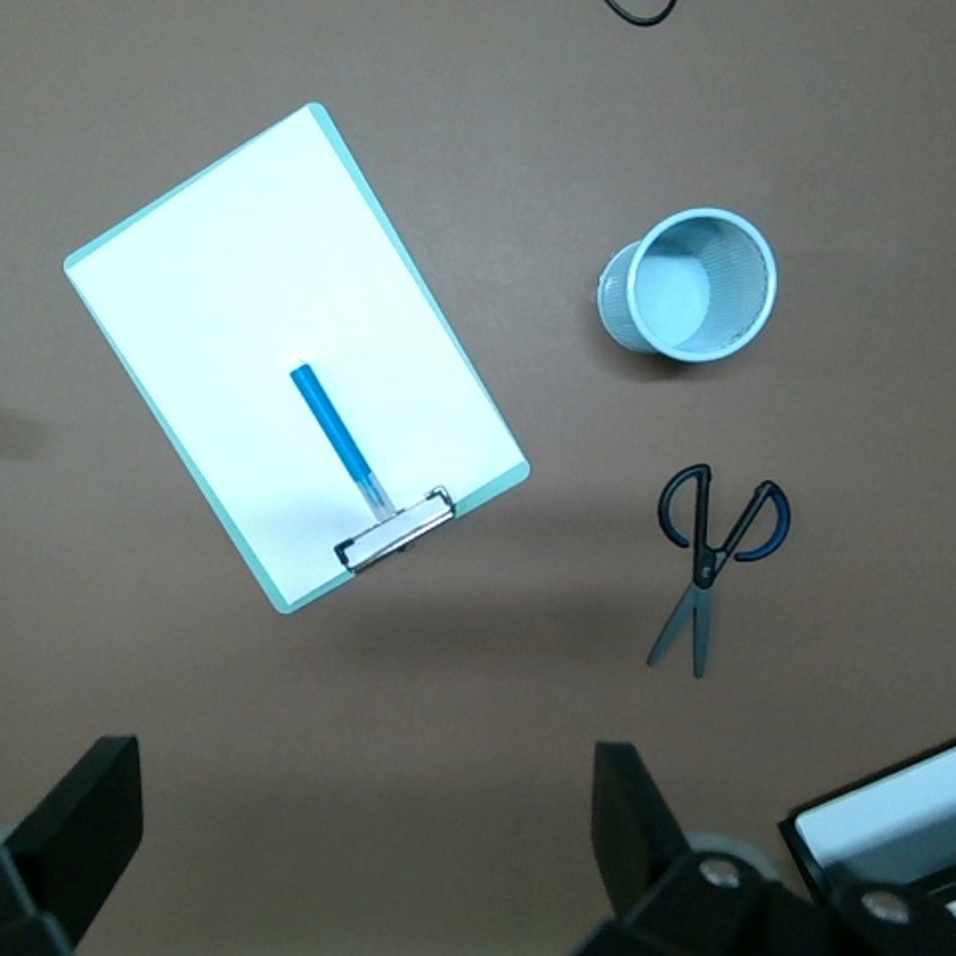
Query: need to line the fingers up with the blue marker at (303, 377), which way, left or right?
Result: left
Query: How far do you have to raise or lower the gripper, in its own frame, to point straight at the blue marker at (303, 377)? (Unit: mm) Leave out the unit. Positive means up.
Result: 88
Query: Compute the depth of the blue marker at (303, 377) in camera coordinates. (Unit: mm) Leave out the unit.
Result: 554
